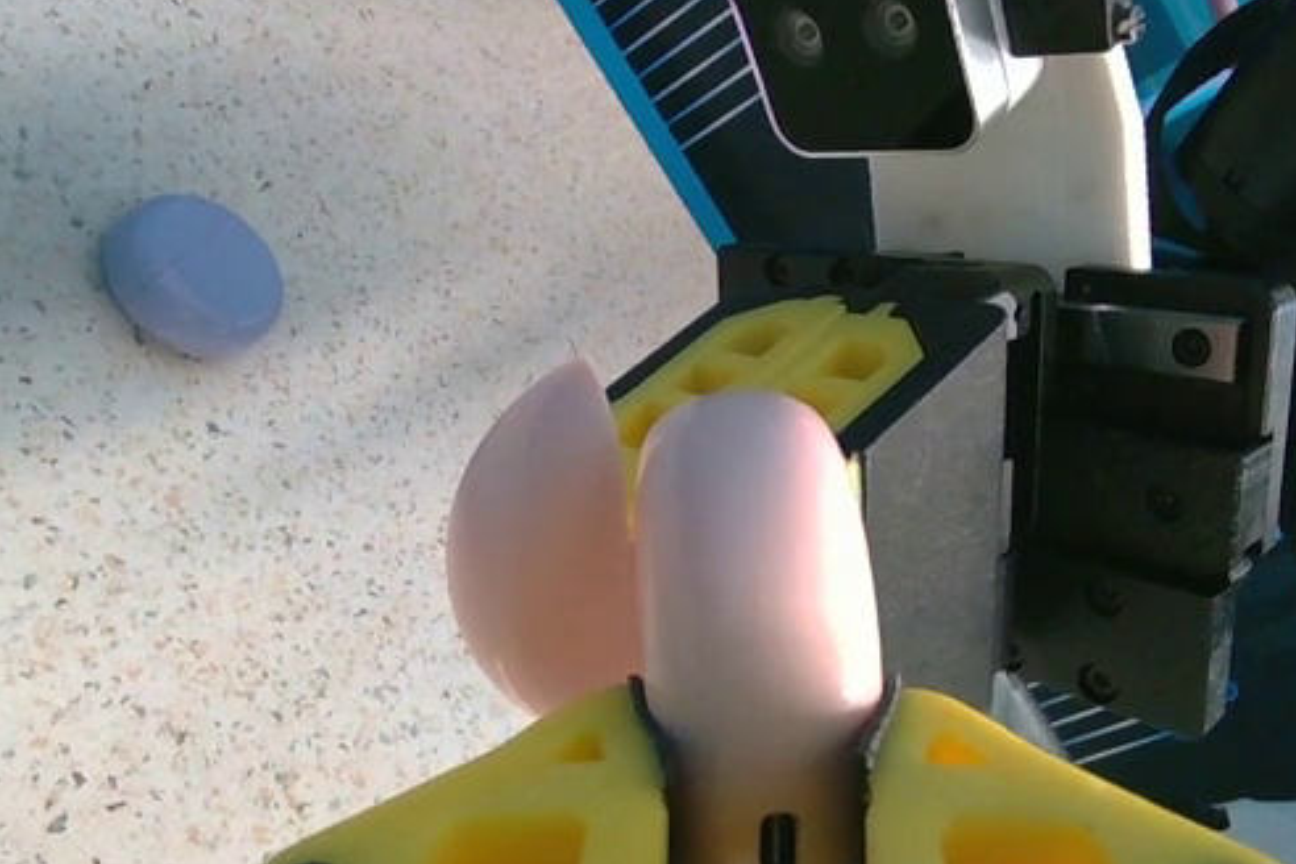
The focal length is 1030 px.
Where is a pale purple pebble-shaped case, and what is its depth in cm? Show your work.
Pixel: (188, 270)
Endpoints: (138, 203), (247, 348)
Span in pixels = sqrt((247 - 138)**2 + (348 - 203)**2) = 181 px
True span ~ 4.9 cm
Depth = focal length * true span / span in pixels = 1030 * 4.9 / 181 = 27.9 cm
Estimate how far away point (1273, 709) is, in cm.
69.6
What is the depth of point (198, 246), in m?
0.291
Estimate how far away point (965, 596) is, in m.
0.143
